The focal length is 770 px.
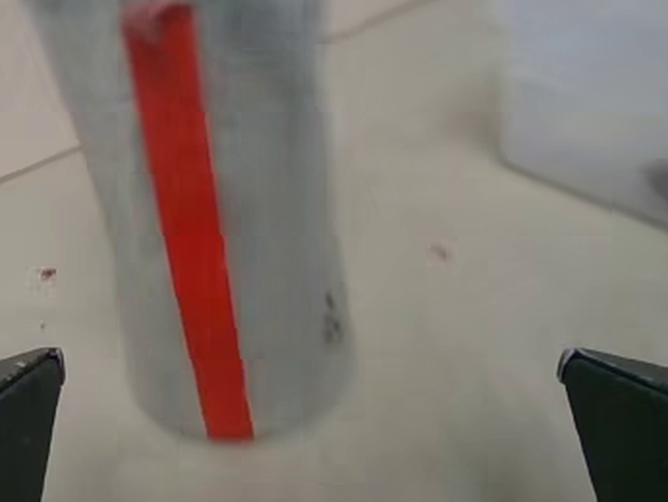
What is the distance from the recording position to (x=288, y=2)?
0.389ft

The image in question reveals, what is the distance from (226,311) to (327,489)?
0.143 feet

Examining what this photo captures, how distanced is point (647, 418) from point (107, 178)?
0.090m

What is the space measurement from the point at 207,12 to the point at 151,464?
0.094 m

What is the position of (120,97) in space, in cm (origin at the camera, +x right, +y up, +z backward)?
(-3.3, 2.4, -11.8)

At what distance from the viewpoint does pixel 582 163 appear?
0.761 ft

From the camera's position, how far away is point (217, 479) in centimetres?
15.4

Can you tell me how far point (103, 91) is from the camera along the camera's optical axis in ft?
0.389

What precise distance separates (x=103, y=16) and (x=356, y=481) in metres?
0.099

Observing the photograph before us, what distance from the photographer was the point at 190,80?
116mm

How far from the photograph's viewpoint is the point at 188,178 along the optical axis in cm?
12.4

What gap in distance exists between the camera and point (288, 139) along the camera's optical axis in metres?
0.131

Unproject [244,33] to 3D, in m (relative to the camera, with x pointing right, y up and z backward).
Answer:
(-0.013, 0.032, -0.115)

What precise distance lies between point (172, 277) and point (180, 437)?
45 mm

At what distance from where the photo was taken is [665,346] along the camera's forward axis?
185mm

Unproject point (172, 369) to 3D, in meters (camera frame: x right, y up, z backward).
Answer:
(-0.032, -0.024, -0.150)

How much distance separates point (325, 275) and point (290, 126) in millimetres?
41

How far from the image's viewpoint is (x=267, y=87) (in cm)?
12.2
